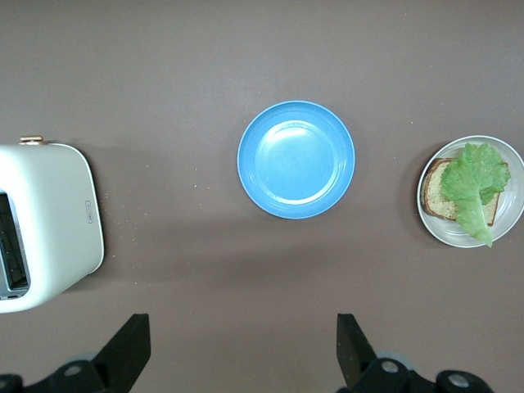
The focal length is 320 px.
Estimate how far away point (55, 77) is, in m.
0.53
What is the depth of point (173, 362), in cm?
61.3
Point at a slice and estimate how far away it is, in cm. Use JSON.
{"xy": [435, 205], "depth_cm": 55.5}
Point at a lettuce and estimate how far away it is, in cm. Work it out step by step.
Position in the image: (477, 175)
Edges: (462, 228), (484, 143)
Size in the image = √((484 − 462)² + (228 − 143)²) = 88 px
True size ≈ 15.0 cm
Distance from the camera = focal length × true size / size in the image = 320 × 15.0 / 88 = 54.5 cm
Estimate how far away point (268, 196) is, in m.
0.56
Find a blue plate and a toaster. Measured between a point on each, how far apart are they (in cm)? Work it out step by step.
Blue plate: at (295, 161), depth ≈ 55.4 cm
Toaster: at (51, 245), depth ≈ 42.5 cm
Gap across the image ≈ 36.5 cm
Depth gap = 55.4 − 42.5 = 12.9 cm
Straight-line distance = √(gap across the image² + depth gap²) = √(36.5² + 12.9²) = 38.7 cm
